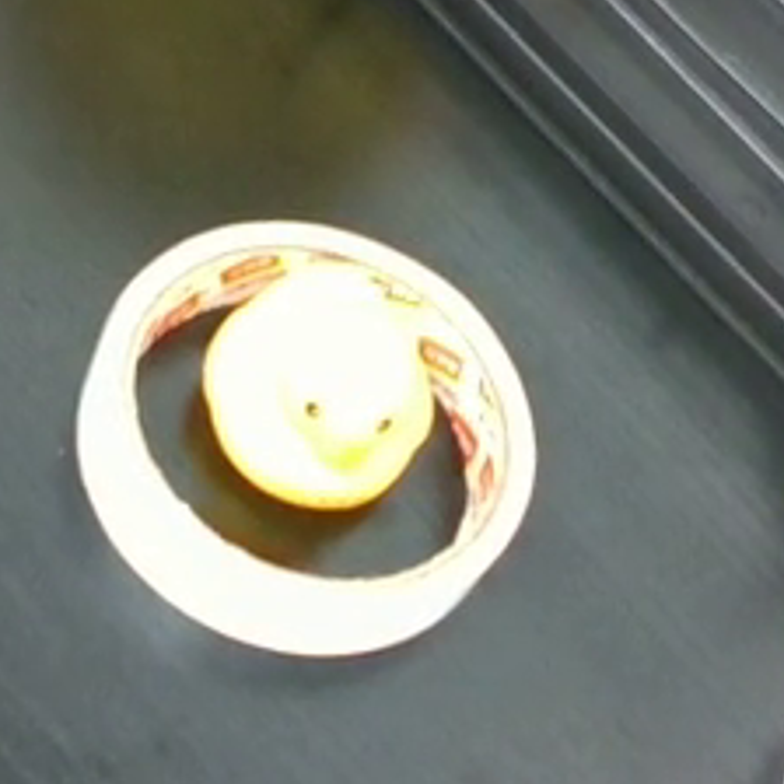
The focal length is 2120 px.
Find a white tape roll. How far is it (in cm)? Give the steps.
Pixel: (250, 600)
Opposite edges: (99, 338), (509, 543)
Apparent size = sqrt((509 - 99)^2 + (543 - 338)^2) = 458 px
True size ≈ 9.4 cm
Depth = focal length * true size / apparent size = 2120 * 9.4 / 458 = 43.5 cm
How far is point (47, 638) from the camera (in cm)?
41.4
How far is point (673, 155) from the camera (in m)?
0.504
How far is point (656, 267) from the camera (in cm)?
50.9
